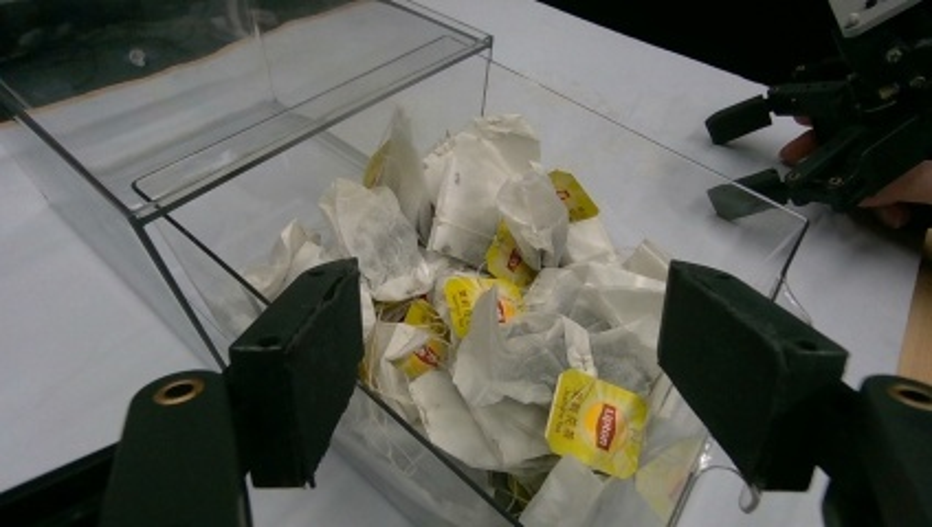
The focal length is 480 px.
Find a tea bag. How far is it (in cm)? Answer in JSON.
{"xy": [376, 236], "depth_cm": 18.7}
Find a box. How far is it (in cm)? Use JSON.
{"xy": [185, 139], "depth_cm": 31.6}
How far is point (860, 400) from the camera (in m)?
0.062
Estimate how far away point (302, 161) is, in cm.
19.4
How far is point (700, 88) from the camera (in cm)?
42.6
